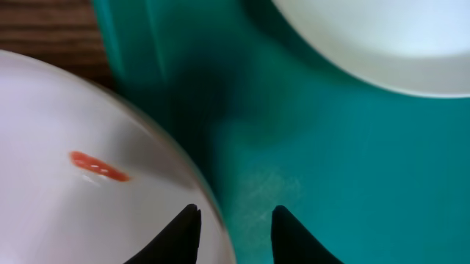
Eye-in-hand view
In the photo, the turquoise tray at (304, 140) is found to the right of the gripper.
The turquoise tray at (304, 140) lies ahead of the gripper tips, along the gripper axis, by 1.7in.
